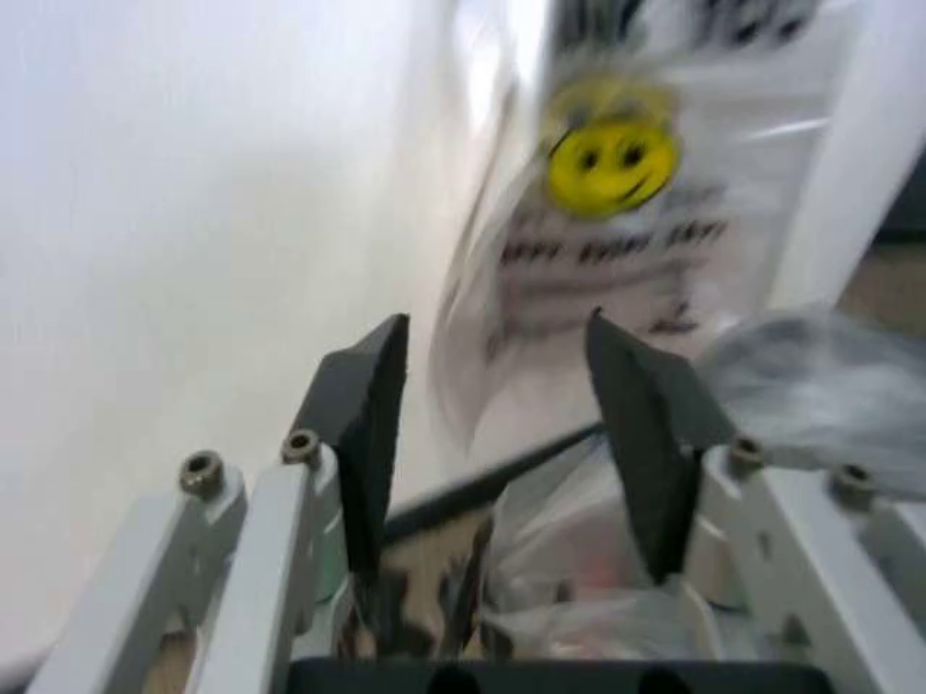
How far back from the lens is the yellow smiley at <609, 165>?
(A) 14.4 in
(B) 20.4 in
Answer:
(A)
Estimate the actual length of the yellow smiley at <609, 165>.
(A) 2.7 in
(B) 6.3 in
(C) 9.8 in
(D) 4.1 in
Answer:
(D)
